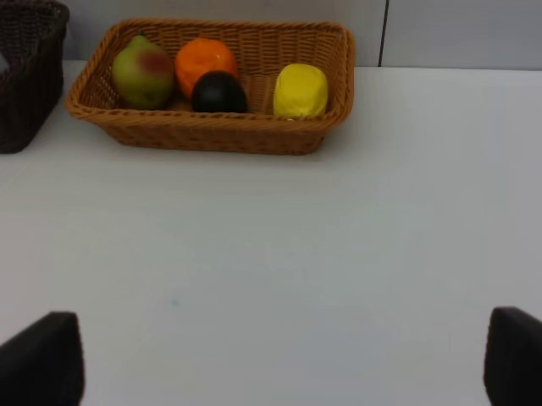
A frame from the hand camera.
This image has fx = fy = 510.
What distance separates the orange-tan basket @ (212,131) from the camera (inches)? About 20 in from the camera.
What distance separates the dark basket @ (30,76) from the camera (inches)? About 21 in from the camera.
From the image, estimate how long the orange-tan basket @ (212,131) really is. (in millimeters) It comes to about 293 mm.
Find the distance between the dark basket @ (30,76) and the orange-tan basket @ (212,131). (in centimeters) I get 20 cm.
